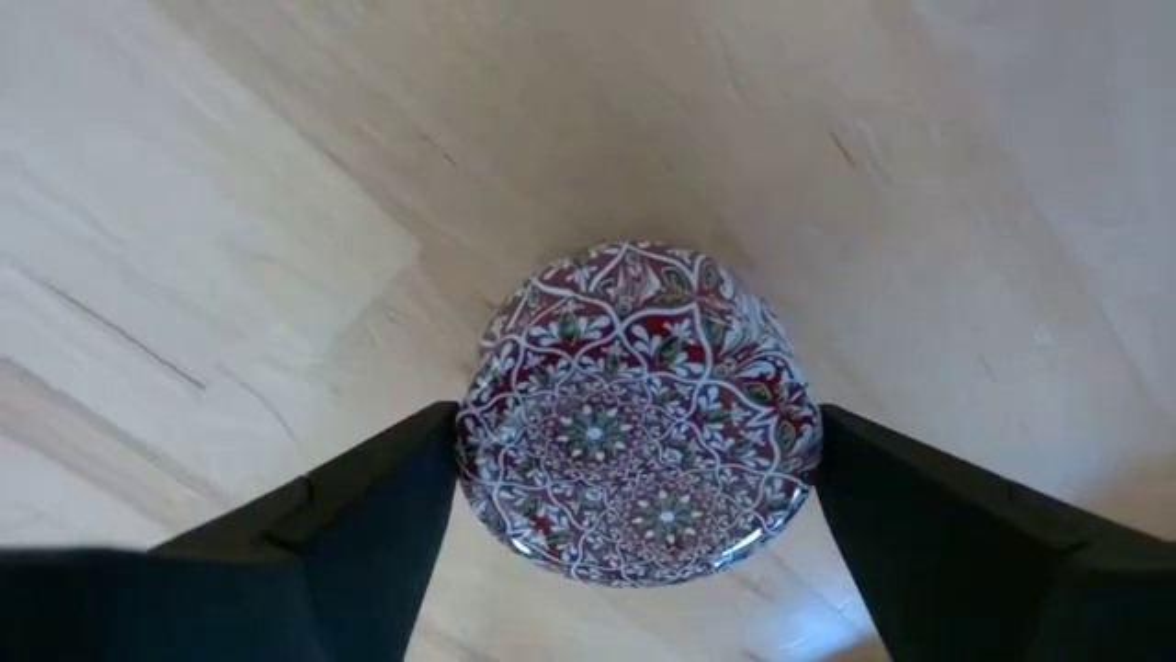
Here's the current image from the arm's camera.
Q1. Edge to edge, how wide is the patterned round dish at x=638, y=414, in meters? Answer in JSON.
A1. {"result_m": 0.057}

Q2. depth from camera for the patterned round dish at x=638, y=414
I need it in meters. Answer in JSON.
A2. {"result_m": 0.093}

